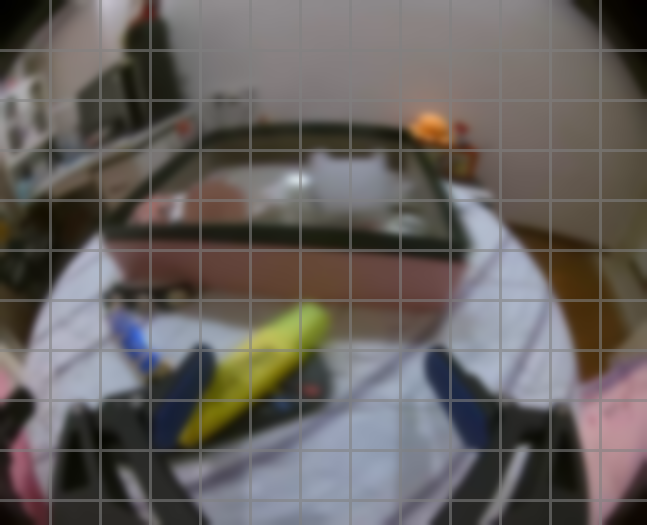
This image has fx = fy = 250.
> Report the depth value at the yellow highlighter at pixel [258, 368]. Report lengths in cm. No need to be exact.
11 centimeters
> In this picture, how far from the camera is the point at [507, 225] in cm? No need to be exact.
134 centimeters
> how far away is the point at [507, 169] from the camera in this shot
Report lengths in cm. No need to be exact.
107 centimeters
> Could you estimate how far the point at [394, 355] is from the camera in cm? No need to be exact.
13 centimeters
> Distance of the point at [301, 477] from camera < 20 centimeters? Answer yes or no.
Yes
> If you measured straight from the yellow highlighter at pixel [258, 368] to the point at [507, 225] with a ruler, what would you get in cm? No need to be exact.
186 centimeters
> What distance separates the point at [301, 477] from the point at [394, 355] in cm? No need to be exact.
8 centimeters
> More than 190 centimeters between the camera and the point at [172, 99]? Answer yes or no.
No
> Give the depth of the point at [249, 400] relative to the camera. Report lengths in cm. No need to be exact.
10 centimeters
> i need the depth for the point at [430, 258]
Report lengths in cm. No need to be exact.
12 centimeters
